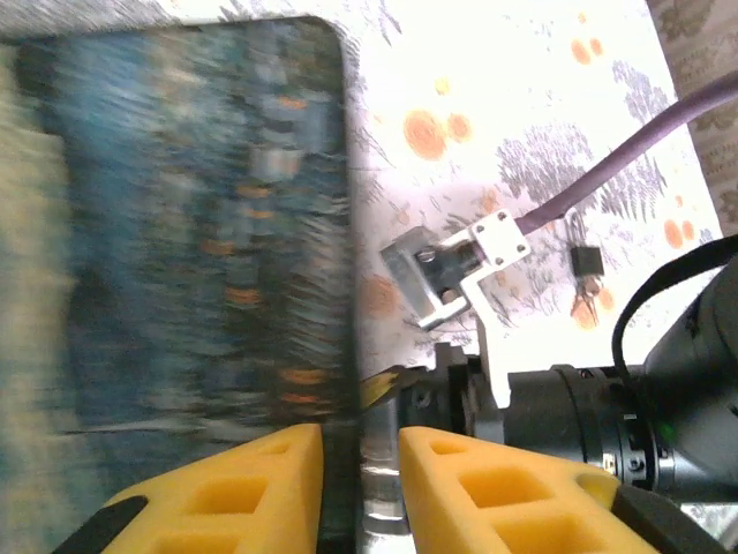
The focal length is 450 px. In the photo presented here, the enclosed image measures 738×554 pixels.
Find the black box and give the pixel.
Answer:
(196, 231)

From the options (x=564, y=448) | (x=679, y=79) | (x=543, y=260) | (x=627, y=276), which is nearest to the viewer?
(x=564, y=448)

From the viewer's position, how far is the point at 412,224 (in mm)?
330

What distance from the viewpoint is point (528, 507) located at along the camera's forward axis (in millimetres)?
63

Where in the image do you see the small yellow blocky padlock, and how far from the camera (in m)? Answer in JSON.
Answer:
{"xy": [379, 387], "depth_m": 0.205}

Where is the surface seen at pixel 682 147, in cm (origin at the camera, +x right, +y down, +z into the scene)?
(41.0, -17.3, 59.0)

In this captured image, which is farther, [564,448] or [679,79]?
[679,79]

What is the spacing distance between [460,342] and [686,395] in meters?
0.193

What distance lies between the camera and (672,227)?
0.532 meters

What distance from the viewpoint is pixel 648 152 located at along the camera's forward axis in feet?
1.770

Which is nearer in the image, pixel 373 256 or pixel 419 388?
pixel 419 388

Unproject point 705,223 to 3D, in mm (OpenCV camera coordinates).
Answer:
(432, -71, 578)

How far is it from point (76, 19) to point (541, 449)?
31.3 centimetres

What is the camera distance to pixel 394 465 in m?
0.181

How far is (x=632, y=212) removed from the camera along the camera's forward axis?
491mm

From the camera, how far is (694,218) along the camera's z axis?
1.855 feet

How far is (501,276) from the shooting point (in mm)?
366

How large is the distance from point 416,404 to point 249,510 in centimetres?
11.8

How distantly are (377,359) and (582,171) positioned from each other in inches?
12.40
